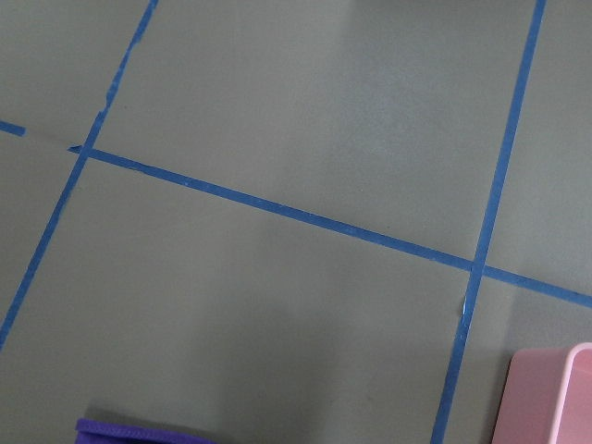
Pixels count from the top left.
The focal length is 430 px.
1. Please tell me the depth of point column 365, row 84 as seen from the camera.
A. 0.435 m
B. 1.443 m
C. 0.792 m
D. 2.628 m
A
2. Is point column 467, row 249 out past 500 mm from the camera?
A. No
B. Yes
A
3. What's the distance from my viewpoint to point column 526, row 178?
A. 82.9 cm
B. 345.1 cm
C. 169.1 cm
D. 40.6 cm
D
